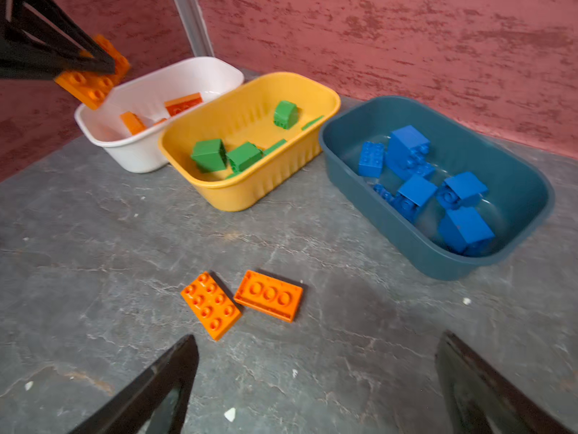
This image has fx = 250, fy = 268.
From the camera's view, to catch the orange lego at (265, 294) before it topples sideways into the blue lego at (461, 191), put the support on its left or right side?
right
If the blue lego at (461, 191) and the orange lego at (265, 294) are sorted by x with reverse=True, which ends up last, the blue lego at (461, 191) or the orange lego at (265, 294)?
the orange lego
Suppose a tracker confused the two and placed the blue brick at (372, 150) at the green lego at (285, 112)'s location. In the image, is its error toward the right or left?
left
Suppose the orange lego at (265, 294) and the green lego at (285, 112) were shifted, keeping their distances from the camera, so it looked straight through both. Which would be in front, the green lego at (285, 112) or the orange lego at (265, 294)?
the orange lego
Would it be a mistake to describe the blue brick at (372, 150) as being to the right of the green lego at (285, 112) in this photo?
no
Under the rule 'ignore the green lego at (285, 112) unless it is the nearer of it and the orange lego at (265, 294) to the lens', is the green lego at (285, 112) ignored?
yes
